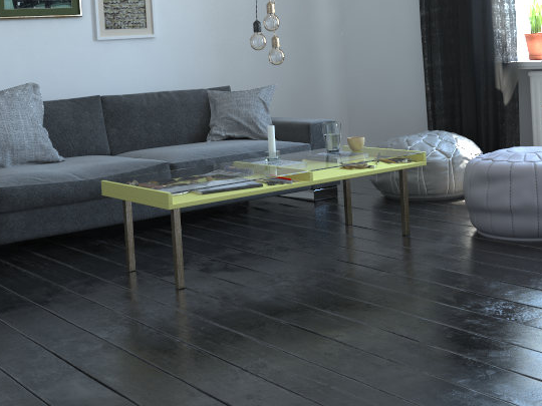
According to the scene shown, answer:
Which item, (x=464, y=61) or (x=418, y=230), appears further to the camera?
(x=464, y=61)

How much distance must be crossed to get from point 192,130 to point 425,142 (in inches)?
58.6

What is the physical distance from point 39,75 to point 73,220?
4.58 ft

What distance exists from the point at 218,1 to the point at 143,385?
408 centimetres

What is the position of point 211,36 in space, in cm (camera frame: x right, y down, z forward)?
(-42, -118, 618)

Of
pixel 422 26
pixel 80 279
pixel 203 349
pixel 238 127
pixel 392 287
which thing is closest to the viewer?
pixel 203 349

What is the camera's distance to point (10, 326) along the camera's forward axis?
3.25 metres

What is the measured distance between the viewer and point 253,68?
641 centimetres

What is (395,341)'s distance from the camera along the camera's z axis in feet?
9.22

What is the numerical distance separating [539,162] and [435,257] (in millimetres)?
663

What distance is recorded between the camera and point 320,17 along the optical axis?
6725mm

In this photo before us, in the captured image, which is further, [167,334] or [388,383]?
[167,334]

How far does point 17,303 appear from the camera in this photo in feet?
11.6

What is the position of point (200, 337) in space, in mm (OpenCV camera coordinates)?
(-230, 431, 2980)

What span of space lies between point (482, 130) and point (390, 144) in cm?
77

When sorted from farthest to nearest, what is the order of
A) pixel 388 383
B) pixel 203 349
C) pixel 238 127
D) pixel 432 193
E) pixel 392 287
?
pixel 238 127 → pixel 432 193 → pixel 392 287 → pixel 203 349 → pixel 388 383

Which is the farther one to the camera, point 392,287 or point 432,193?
point 432,193

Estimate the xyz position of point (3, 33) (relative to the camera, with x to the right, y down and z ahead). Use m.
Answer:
(-1.63, -1.03, 5.33)

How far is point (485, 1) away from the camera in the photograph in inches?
216

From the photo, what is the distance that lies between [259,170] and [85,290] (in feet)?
19.6

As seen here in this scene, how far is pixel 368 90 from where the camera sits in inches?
265

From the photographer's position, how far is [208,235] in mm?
4619

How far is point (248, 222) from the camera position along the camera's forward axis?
16.1 feet
